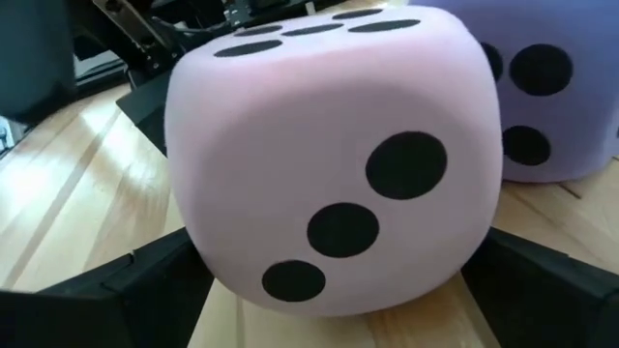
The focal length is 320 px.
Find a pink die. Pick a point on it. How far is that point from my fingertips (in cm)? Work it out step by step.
Where the fingertips would meet: pixel (340, 228), depth ≈ 10.9 cm
Pink die: pixel (334, 129), depth ≈ 5.9 cm
Ahead = object depth - fingertip depth = 5.9 - 10.9 = -5.0 cm
Right of the fingertips ≈ -0.6 cm
Down from the fingertips ≈ -2.7 cm
Straight-line distance = √(ahead² + right² + down²) = √((-5.0)² + (-0.6)² + (-2.7)²) = 5.7 cm
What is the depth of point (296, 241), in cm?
7.2
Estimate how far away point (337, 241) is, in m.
0.073
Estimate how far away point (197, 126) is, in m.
0.061
